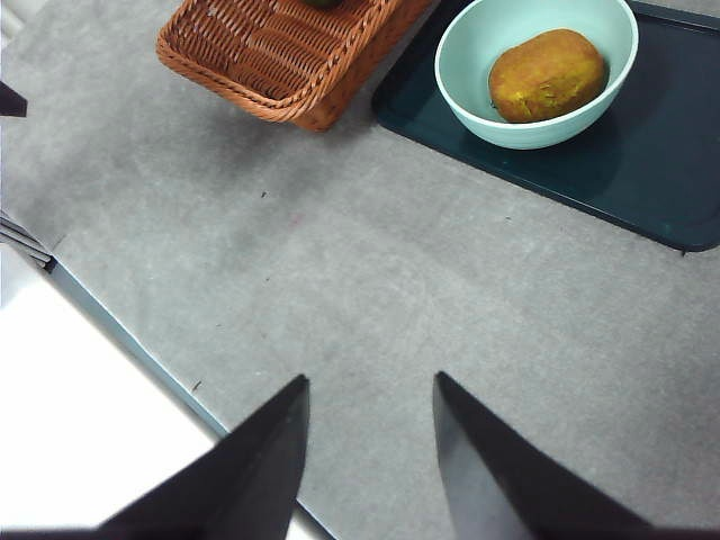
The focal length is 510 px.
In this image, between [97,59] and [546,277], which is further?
[97,59]

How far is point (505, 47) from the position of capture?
1.204 feet

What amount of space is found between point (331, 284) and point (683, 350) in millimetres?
219

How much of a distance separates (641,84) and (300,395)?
1.129ft

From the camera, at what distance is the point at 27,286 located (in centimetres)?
46.6

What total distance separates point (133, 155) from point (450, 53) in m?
0.31

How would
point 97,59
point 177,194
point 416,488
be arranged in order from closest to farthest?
1. point 416,488
2. point 177,194
3. point 97,59

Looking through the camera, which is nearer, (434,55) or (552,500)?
(552,500)

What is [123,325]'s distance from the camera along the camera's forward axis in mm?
410

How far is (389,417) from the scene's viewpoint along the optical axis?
31.6cm

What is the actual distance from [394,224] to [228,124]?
0.652 feet

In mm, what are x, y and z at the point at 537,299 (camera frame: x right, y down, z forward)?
(104, 19, 315)

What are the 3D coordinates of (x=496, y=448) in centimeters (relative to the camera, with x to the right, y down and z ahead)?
(2.1, 3.0, 8.5)

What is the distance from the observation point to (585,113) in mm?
289

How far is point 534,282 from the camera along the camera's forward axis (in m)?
0.32

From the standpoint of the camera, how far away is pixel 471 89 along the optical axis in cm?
36.0

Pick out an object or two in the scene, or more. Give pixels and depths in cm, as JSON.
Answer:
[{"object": "brownish-yellow fruit", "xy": [548, 75], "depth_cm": 31.4}]

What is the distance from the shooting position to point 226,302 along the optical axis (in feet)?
1.27
